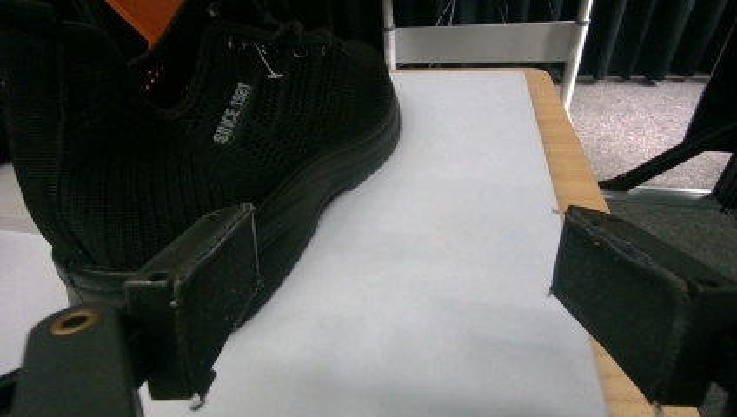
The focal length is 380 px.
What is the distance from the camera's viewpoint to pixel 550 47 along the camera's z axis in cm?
153.1

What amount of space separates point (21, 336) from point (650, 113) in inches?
81.50

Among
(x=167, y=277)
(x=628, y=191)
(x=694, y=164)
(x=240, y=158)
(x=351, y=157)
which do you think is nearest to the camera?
(x=167, y=277)

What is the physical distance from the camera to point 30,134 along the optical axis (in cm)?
11.7

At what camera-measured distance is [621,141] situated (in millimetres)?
1466

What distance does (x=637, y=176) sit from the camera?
113.3 cm

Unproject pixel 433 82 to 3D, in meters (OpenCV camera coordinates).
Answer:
(0.066, -0.126, 0.380)

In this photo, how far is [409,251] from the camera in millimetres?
190

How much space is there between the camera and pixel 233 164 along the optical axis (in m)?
0.170

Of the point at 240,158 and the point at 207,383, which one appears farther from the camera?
the point at 240,158

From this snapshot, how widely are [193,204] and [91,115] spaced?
4.6 centimetres

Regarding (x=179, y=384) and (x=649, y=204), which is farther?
(x=649, y=204)

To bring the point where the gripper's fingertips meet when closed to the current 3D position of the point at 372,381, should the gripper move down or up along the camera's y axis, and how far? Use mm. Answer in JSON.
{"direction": "down", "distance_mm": 57}

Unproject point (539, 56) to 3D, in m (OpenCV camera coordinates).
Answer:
(0.716, -0.633, 1.567)

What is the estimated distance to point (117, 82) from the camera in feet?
0.437

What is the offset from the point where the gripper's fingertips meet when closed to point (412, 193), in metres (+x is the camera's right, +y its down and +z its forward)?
(0.018, -0.015, 0.117)

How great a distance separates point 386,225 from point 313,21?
6.339 ft

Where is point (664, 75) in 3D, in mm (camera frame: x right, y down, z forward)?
(1491, -666, 1883)

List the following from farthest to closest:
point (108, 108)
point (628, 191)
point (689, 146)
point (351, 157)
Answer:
point (628, 191) > point (689, 146) > point (351, 157) > point (108, 108)

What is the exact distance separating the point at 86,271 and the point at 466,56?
1747 mm

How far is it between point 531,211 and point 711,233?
118.0 centimetres

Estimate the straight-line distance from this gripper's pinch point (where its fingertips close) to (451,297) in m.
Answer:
0.067

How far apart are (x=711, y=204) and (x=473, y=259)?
132.0 cm

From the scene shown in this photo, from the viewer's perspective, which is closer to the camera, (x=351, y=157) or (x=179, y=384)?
(x=179, y=384)

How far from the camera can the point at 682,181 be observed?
1.196m

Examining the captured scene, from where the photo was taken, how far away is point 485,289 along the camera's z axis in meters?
0.167

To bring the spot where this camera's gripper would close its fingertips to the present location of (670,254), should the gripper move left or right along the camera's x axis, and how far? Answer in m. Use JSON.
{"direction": "right", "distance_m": 0.049}
